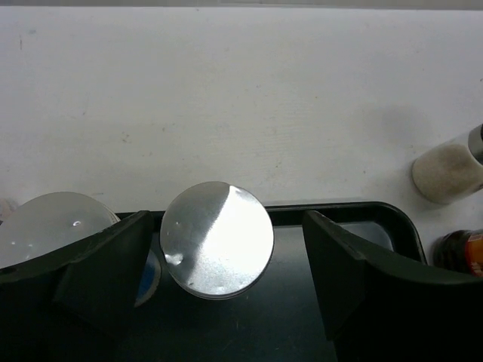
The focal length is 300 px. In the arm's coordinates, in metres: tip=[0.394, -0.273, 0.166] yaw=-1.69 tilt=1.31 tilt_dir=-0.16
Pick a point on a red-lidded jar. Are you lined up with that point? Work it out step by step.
Red-lidded jar: at (458, 250)
Going straight down, the gripper lands at: (226, 217)
Error right in the picture ≈ 0.235 m
Error up in the picture ≈ 0.009 m (measured parallel to the ground, though from here the point appears below the landing spot)
Picture right, in the arm's axes = (cos(yaw), sin(yaw)) = (cos(-1.69), sin(-1.69)) = (-0.119, -0.993)
Picture up, in the arm's axes = (-sin(yaw), cos(yaw)) = (0.993, -0.119)
Move = error right * picture right + error up * picture up = 0.235 * (-0.119, -0.993) + 0.009 * (0.993, -0.119) = (-0.019, -0.234) m
New position = tip + move = (0.394, -0.273) + (-0.019, -0.234) = (0.375, -0.507) m
Length of the move = sqrt((-0.019)^2 + (-0.234)^2) = 0.235 m
Lined up (within 0.02 m)? 0.235 >= 0.02, so no
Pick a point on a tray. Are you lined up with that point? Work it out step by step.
Tray: at (270, 323)
Going straight down, the gripper lands at: (226, 217)
Error right in the picture ≈ 0.057 m
Error up in the picture ≈ -0.053 m
Picture right, in the arm's axes = (cos(yaw), sin(yaw)) = (cos(-1.69), sin(-1.69)) = (-0.119, -0.993)
Picture up, in the arm's axes = (-sin(yaw), cos(yaw)) = (0.993, -0.119)
Move = error right * picture right + error up * picture up = 0.057 * (-0.119, -0.993) + (-0.053) * (0.993, -0.119) = (-0.059, -0.050) m
New position = tip + move = (0.394, -0.273) + (-0.059, -0.050) = (0.335, -0.323) m
Length of the move = sqrt((-0.059)^2 + (-0.050)^2) = 0.077 m
Lined up (within 0.02 m)? 0.077 >= 0.02, so no
